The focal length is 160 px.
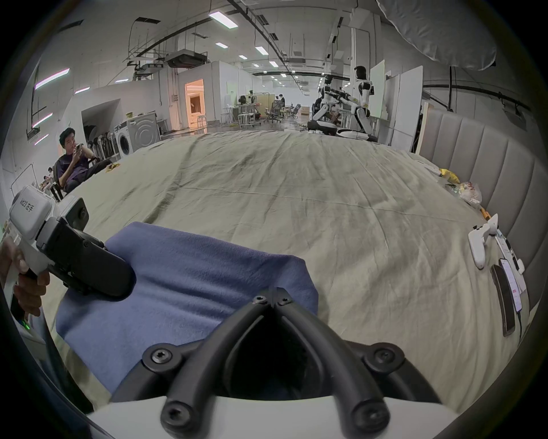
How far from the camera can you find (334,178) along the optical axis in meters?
0.33

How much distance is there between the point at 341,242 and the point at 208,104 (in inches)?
299.86

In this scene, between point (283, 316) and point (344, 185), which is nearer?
point (283, 316)

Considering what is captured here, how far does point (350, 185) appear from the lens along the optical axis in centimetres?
30.4

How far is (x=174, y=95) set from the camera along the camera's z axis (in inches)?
192.45

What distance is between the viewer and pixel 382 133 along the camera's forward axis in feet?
9.44

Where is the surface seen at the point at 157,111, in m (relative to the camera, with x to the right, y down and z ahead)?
(-5.249, -4.877, 4.976)

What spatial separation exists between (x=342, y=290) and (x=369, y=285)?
32 millimetres

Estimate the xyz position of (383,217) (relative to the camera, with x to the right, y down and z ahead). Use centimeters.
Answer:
(17.8, -0.4, 22.6)

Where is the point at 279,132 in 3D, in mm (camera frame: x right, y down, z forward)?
(32, -488, 825)

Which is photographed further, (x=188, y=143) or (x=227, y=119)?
(x=227, y=119)

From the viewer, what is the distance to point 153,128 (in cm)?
187.5

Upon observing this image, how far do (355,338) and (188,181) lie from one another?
37.6 centimetres

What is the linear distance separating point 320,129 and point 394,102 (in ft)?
6.02

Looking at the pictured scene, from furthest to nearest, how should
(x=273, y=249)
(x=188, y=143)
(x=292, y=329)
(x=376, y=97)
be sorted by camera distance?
(x=376, y=97)
(x=188, y=143)
(x=273, y=249)
(x=292, y=329)

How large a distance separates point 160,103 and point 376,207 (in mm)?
8616

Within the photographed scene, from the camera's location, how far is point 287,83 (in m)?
5.16

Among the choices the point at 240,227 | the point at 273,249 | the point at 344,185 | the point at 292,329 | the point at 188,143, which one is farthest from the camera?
the point at 188,143

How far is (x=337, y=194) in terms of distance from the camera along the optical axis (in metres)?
0.28

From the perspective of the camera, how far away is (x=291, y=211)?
9.15 inches

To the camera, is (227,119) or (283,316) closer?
(283,316)

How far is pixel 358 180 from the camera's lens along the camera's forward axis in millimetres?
328

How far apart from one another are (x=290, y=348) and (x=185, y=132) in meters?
6.89
